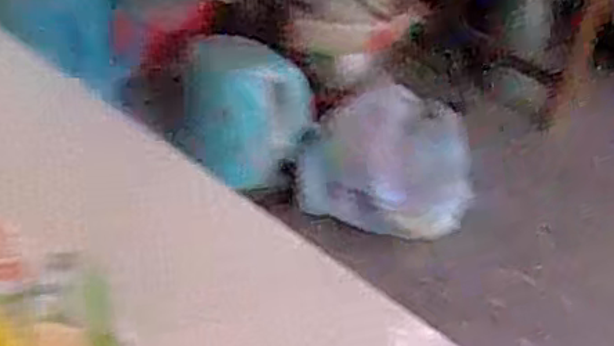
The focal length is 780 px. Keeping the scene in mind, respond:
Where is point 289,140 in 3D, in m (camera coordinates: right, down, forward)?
(-0.029, -0.055, 1.340)

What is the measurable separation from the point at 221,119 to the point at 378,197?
0.312 metres

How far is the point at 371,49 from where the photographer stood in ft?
4.445

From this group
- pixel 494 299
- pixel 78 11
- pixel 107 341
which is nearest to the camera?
pixel 107 341

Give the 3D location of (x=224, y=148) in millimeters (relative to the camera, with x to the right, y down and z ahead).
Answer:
(-138, -41, 1327)

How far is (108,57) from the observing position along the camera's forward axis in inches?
48.25

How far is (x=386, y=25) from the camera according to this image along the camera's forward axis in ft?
4.471

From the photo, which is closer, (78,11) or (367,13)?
(78,11)

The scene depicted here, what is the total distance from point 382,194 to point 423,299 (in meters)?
0.202

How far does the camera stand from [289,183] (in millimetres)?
1363

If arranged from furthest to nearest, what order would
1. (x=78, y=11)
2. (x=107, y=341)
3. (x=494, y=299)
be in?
(x=494, y=299) → (x=78, y=11) → (x=107, y=341)

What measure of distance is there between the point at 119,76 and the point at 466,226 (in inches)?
24.44

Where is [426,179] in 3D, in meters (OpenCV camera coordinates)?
(0.219, 0.011, 1.423)

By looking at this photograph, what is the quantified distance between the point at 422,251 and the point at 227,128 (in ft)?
1.329

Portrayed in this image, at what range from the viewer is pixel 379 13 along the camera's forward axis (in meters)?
1.350

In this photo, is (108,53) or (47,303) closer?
(47,303)

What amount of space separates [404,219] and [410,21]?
357mm

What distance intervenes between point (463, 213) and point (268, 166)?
343 millimetres

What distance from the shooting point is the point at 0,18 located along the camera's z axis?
1.133 meters

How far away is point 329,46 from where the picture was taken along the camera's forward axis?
1.334 meters

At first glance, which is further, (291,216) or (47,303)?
(291,216)

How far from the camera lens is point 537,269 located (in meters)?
1.258

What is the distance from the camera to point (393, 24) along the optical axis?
4.525 ft
